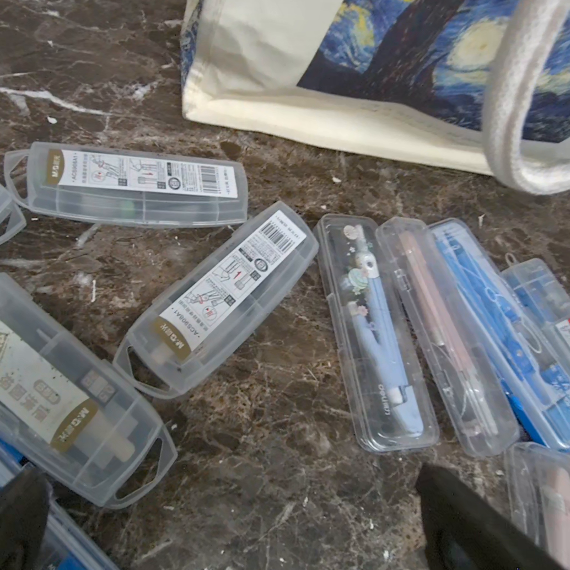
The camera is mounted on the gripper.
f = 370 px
Query: length the frosted plastic compass case at pixel (395, 423) please
Measure in centimetres.
Result: 13.6 cm
Query: Camera-to-frosted plastic compass case at pixel (395, 423) range? Measure in centimetres.
Result: 19.6 cm
